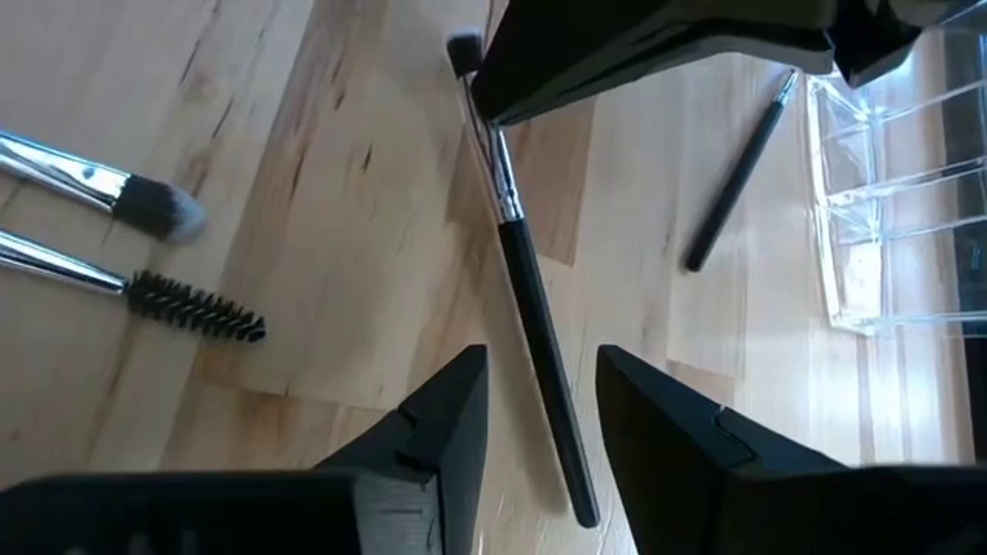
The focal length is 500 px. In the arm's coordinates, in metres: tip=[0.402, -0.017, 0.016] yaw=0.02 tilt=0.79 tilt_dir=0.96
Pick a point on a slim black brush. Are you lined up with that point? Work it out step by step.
Slim black brush: at (526, 315)
Where the gripper would land if lowered vertically: (492, 371)
Offset right in the picture ≈ 0.006 m
Offset up in the picture ≈ 0.015 m
Picture right, in the arm's axes = (cos(yaw), sin(yaw)) = (cos(0.02), sin(0.02)) = (1.000, 0.020)
Picture up, in the arm's axes = (-sin(yaw), cos(yaw)) = (-0.020, 1.000)
Move = offset right × picture right + offset up × picture up = 0.006 × (1.000, 0.020) + 0.015 × (-0.020, 1.000) = (0.006, 0.015) m
New position = tip + move = (0.402, -0.017) + (0.006, 0.015) = (0.408, -0.002) m
Length of the move = √(0.006² + 0.015²) = 0.016 m
Lined up (within 0.02 m)? 0.016 < 0.02, so yes
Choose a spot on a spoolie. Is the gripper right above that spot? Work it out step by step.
Spoolie: at (195, 309)
Where the gripper would land if lowered vertically: (492, 371)
Offset right in the picture ≈ -0.069 m
Offset up in the picture ≈ 0.009 m
Picture right, in the arm's axes = (cos(yaw), sin(yaw)) = (cos(0.02), sin(0.02)) = (1.000, 0.020)
Picture up, in the arm's axes = (-sin(yaw), cos(yaw)) = (-0.020, 1.000)
Move = offset right × picture right + offset up × picture up = -0.069 × (1.000, 0.020) + 0.009 × (-0.020, 1.000) = (-0.069, 0.008) m
New position = tip + move = (0.402, -0.017) + (-0.069, 0.008) = (0.333, -0.009) m
Length of the move = √((-0.069)² + 0.008²) = 0.069 m
Lined up (within 0.02 m)? 0.069 ≥ 0.02, so no
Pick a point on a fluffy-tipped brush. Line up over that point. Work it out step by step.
Fluffy-tipped brush: at (147, 201)
Where the gripper would land if lowered vertically: (492, 371)
Offset right in the picture ≈ -0.078 m
Offset up in the picture ≈ 0.028 m
Picture right, in the arm's axes = (cos(yaw), sin(yaw)) = (cos(0.02), sin(0.02)) = (1.000, 0.020)
Picture up, in the arm's axes = (-sin(yaw), cos(yaw)) = (-0.020, 1.000)
Move = offset right × picture right + offset up × picture up = -0.078 × (1.000, 0.020) + 0.028 × (-0.020, 1.000) = (-0.079, 0.026) m
New position = tip + move = (0.402, -0.017) + (-0.079, 0.026) = (0.323, 0.009) m
Length of the move = √((-0.079)² + 0.026²) = 0.083 m
Already lined up (within 0.02 m)? 0.083 ≥ 0.02, so no
